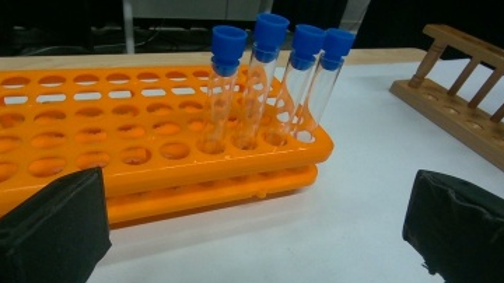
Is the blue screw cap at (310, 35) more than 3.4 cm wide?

no

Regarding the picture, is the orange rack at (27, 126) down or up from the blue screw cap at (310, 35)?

down

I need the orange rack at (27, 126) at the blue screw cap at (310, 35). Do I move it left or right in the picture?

right

